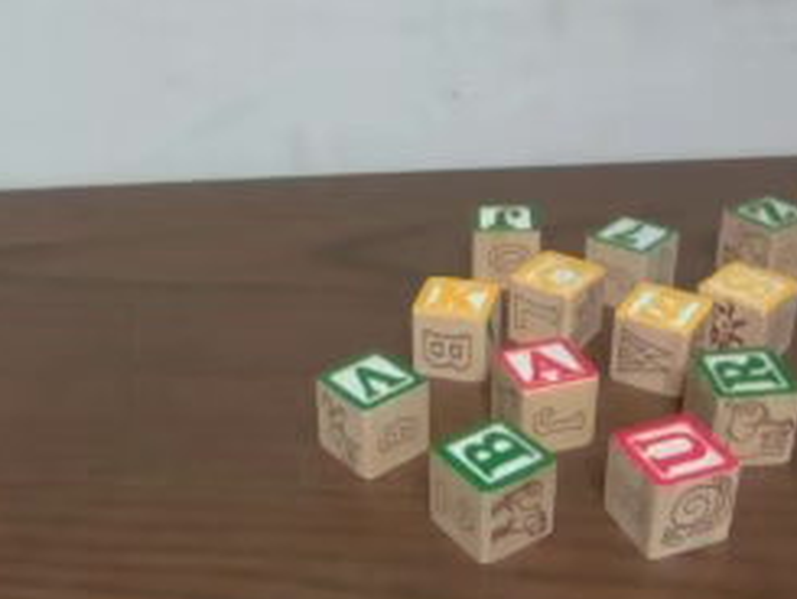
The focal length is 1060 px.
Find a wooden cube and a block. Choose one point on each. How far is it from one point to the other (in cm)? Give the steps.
Wooden cube: pixel (486, 470), depth ≈ 33.0 cm
Block: pixel (668, 457), depth ≈ 32.8 cm
Gap in the image plane ≈ 5.7 cm
Depth gap = 33.0 − 32.8 = 0.2 cm
Straight-line distance = √(gap in the image plane² + depth gap²) = √(5.7² + 0.2²) = 5.7 cm
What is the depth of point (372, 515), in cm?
36.1
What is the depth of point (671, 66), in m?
0.58
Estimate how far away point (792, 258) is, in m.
0.47
